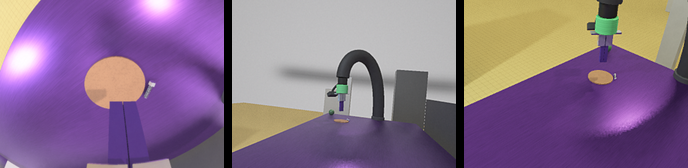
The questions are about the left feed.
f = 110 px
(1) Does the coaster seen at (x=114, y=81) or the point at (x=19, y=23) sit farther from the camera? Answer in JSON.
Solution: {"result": "point at (x=19, y=23)"}
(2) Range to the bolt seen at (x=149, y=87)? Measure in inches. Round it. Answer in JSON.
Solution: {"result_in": 6}
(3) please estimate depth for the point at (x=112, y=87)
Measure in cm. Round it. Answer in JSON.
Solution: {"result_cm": 16}
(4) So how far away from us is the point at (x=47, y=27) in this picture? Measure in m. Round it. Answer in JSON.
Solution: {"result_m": 0.11}
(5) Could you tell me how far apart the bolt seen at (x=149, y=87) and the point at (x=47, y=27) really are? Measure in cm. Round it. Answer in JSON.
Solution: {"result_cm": 16}
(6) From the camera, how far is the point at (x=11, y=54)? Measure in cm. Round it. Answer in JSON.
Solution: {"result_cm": 13}
